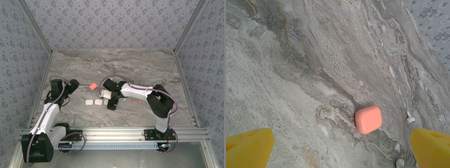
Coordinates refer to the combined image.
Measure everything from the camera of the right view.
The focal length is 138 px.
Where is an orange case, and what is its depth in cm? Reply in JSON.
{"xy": [368, 119], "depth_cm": 24.4}
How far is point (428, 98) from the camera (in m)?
0.444
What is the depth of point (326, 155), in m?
0.210
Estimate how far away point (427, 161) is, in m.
0.078
